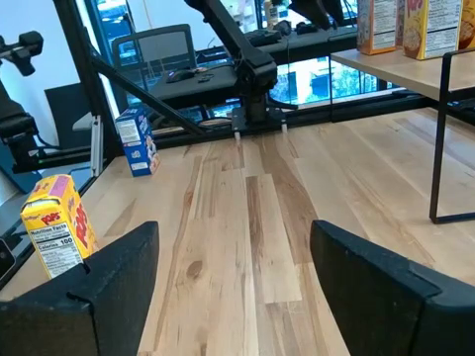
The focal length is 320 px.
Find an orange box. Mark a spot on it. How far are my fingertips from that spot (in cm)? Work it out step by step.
Where the fingertips would meet: pixel (240, 233), depth ≈ 10.9 cm
Orange box: pixel (376, 21), depth ≈ 51.8 cm
Ahead = object depth − fingertip depth = 51.8 − 10.9 = 40.9 cm
Right of the fingertips ≈ 26.2 cm
Down from the fingertips ≈ -27.4 cm
Straight-line distance = √(ahead² + right² + down²) = √(40.9² + 26.2² + (-27.4)²) = 55.8 cm
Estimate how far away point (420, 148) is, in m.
0.526
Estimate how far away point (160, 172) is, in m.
0.653
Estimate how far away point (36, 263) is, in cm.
44.1
